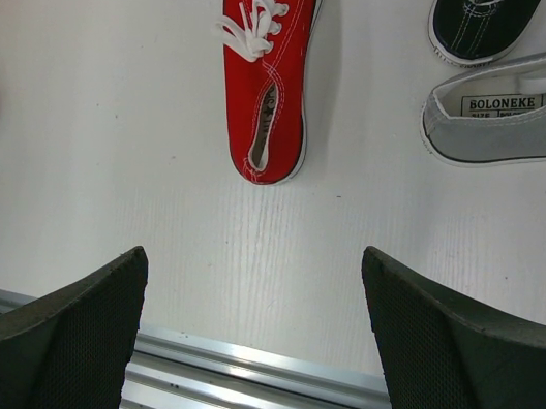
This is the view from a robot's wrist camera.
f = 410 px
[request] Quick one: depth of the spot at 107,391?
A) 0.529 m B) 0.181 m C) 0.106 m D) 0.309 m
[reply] C
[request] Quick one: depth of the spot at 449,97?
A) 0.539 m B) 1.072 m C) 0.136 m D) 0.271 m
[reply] D
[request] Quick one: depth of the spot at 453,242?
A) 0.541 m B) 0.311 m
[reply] B
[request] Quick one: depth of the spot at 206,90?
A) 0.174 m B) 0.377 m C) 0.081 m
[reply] B
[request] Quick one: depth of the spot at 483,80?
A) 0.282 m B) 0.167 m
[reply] A
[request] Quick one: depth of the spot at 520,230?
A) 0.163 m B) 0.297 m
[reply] B
